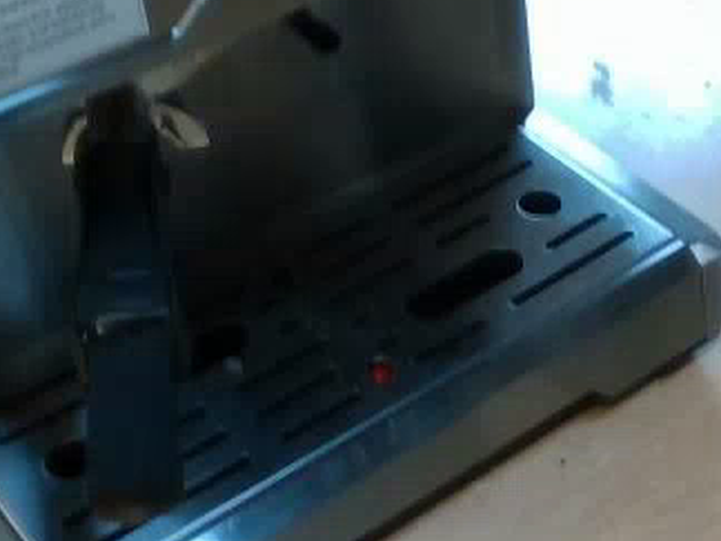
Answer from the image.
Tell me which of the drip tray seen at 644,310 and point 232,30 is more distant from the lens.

drip tray seen at 644,310

